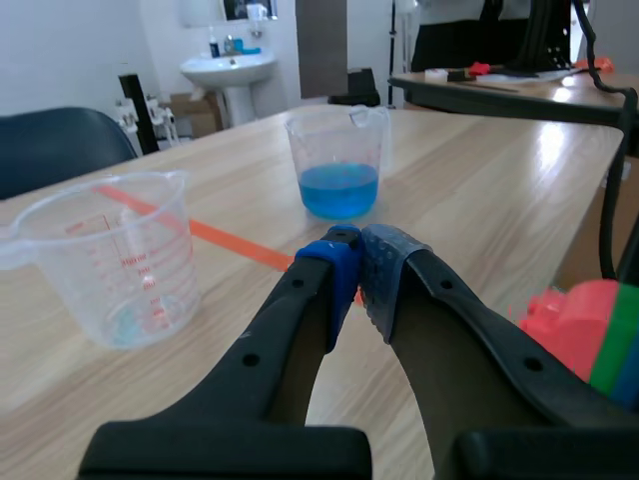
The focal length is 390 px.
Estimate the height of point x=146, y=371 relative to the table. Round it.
approx. 0 cm

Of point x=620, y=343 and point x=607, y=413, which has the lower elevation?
point x=620, y=343

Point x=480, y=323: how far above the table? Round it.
approx. 12 cm

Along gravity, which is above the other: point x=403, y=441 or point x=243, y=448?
point x=243, y=448

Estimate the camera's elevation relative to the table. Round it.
approx. 17 cm

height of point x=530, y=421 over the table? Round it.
approx. 11 cm

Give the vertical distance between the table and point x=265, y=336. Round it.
approx. 12 cm

